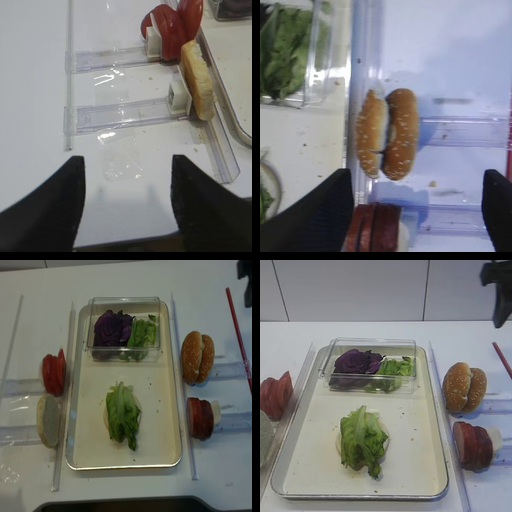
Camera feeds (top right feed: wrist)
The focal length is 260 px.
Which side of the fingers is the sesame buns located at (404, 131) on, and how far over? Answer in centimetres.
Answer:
1.1 centimetres left
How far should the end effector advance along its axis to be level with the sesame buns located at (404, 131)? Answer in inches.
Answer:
4.1 inches
